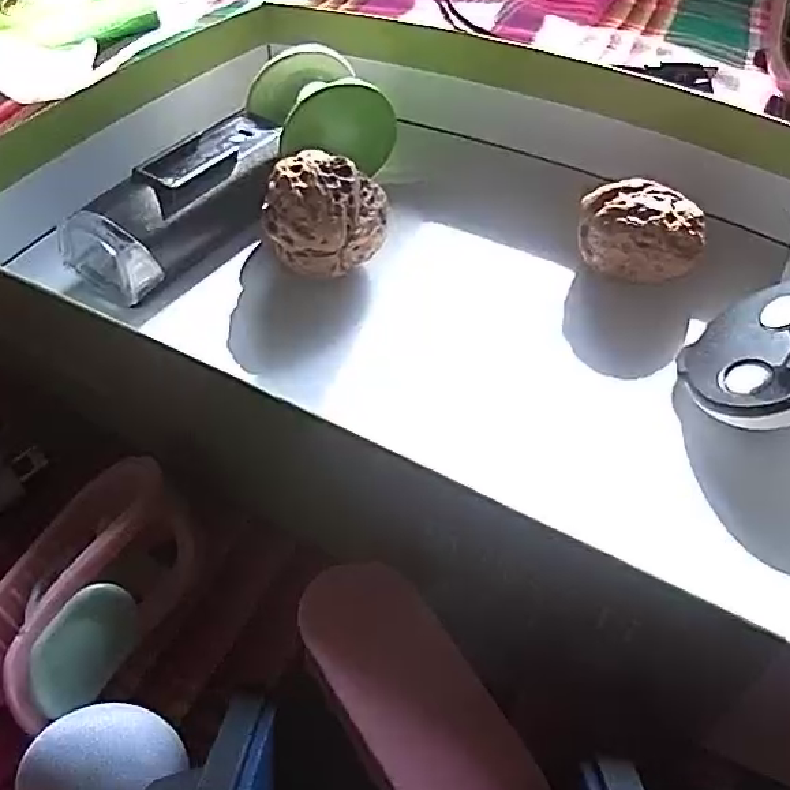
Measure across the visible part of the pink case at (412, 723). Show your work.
Actual size ≈ 1.8 cm
Edges: (361, 755), (480, 682)
Size in pixels = √((480 − 361)² + (755 − 682)²) = 140 px
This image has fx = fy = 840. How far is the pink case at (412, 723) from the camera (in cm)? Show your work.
Depth = focal length × actual size / size in pixels = 840 × 1.8 / 140 = 10.8 cm
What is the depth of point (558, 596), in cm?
11.4
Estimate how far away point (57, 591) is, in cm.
11.7
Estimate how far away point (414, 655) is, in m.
0.113
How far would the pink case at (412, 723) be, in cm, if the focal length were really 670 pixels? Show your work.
Depth = focal length × actual size / size in pixels = 670 × 1.8 / 140 = 8.6 cm
